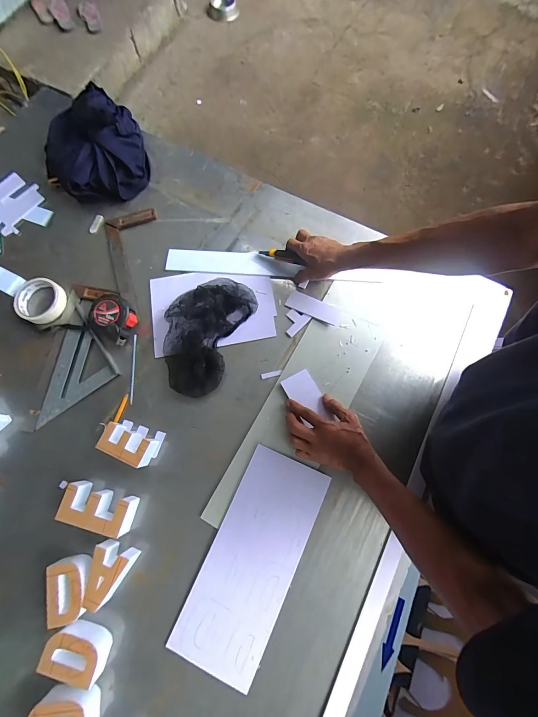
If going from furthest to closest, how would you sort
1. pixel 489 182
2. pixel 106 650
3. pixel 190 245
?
1. pixel 489 182
2. pixel 190 245
3. pixel 106 650

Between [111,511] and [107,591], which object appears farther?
[111,511]

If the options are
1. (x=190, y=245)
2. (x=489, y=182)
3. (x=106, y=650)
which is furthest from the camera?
(x=489, y=182)

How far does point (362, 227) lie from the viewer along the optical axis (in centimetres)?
69.1

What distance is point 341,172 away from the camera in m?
1.659

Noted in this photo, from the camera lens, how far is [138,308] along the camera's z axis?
650 millimetres

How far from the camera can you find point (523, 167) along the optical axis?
1691mm

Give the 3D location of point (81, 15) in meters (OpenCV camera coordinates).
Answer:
(-1.005, -1.835, 1.691)

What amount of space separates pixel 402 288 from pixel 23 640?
0.964m

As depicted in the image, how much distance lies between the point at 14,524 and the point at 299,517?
19.87 inches

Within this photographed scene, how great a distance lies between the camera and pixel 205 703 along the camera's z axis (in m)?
0.467

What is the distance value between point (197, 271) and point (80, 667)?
67.4 centimetres

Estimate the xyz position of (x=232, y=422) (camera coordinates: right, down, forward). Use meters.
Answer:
(-0.069, 0.120, 0.588)

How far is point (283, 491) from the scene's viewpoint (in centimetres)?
54.6

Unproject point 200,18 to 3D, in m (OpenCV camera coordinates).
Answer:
(-0.418, -2.088, 1.940)

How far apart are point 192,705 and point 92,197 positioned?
93.3 cm

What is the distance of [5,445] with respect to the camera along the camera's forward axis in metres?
0.605

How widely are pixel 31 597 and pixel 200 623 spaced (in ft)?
1.080

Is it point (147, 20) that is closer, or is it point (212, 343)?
point (212, 343)

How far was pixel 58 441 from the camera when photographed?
582 millimetres

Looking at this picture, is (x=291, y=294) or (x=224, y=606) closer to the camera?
(x=224, y=606)

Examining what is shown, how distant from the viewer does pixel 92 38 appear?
1.695 metres

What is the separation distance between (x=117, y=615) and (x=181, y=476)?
23.6cm
